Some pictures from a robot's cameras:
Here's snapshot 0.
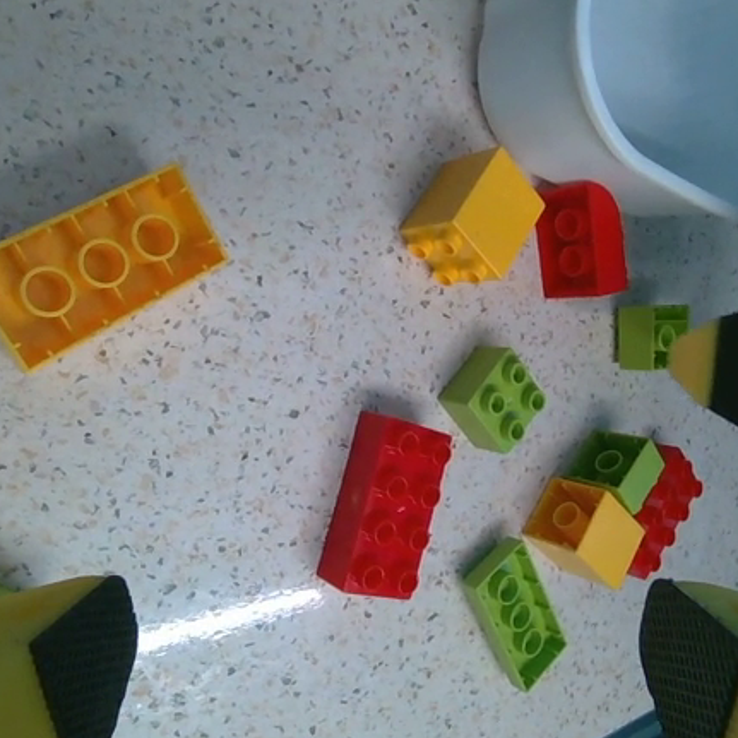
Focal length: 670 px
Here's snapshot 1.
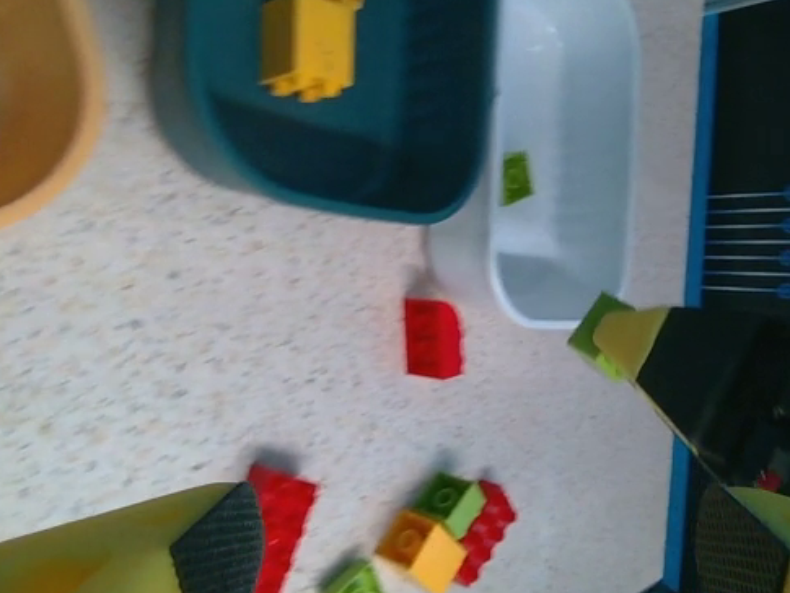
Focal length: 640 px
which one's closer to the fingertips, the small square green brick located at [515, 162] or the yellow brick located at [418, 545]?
The yellow brick
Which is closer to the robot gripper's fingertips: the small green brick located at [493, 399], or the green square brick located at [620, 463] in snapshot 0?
The small green brick
